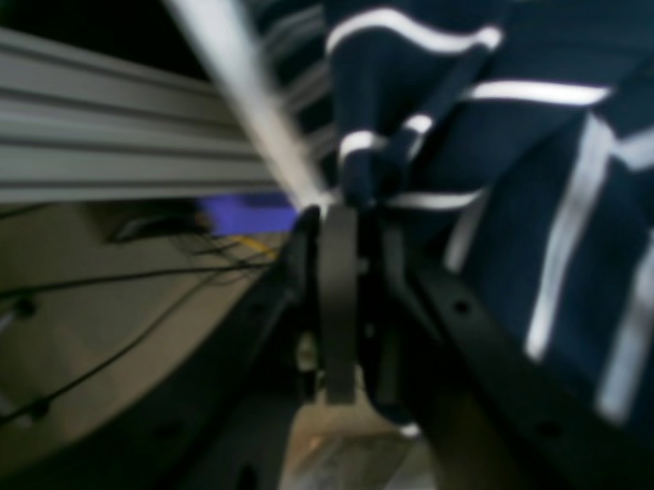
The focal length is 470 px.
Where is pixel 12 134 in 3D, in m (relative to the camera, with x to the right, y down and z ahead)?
(-0.134, -0.047, 0.210)

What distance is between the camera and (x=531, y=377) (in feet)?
0.21

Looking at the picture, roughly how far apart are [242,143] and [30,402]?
162.6 cm

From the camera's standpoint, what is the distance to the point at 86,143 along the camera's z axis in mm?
239

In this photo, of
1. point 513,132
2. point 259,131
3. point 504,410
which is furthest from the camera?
point 259,131

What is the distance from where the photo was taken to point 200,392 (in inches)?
2.52

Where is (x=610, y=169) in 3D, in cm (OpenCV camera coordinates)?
(9.1, -2.4, 14.4)

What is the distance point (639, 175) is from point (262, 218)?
0.980 ft

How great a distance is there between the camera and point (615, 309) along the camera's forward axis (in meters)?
0.15

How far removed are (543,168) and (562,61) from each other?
3.2 centimetres

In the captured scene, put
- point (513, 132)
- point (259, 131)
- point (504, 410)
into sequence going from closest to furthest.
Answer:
point (504, 410)
point (513, 132)
point (259, 131)

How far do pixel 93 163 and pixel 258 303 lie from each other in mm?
205

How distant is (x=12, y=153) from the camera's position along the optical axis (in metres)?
0.22

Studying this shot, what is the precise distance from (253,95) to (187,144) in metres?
0.06

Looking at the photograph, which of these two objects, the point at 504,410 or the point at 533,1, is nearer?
the point at 504,410

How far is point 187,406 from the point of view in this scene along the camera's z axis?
0.06m

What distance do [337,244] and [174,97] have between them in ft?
0.73

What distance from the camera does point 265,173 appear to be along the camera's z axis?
1.168ft

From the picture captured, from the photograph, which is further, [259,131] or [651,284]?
[259,131]

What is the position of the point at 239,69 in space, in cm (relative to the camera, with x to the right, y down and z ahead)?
(-4.3, -8.8, 24.0)

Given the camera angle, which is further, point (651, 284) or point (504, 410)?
point (651, 284)

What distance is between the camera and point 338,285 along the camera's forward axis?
95 mm

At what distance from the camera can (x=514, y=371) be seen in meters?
0.07
